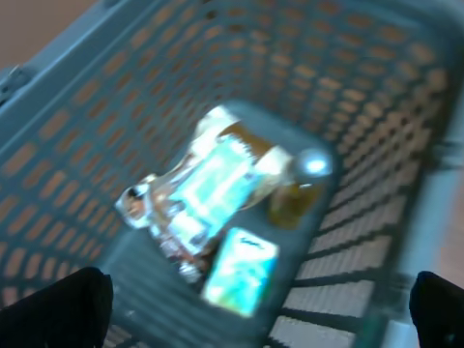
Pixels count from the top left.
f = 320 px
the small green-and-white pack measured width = 2 inches
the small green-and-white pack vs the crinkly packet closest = the small green-and-white pack
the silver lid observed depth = 12 inches
